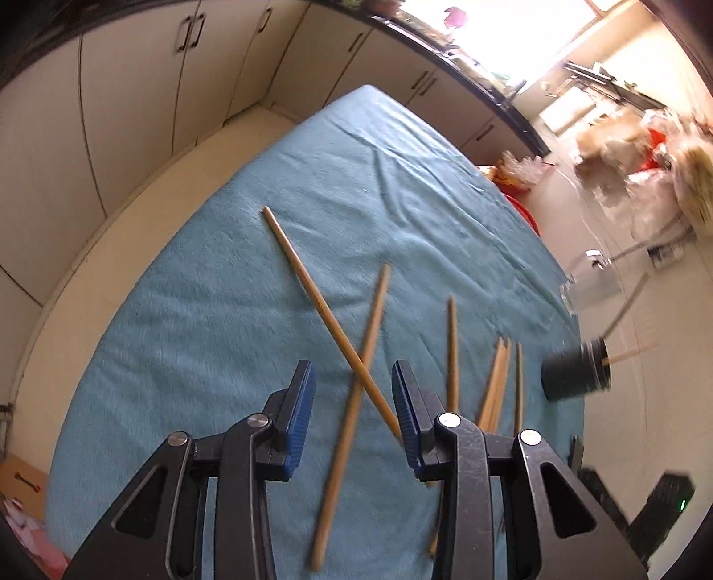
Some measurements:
### whats closer to the camera the spot at pixel (x=178, y=390) or the spot at pixel (x=338, y=422)
The spot at pixel (x=178, y=390).

### How far are the spot at pixel (x=128, y=214) and the spot at pixel (x=338, y=422) from each other?
43.3 inches.

### Tell me which of the spot at pixel (x=321, y=222) and the spot at pixel (x=522, y=476) is more distant from the lens.
The spot at pixel (x=321, y=222).

### How far is the spot at pixel (x=436, y=317) from me, looking through this camera?
9.5 inches.

### Please report the distance between the lens and the spot at pixel (x=301, y=345).
6.6 inches.

### What's the camera depth reading for the spot at pixel (x=128, y=214)?
29.2 inches.

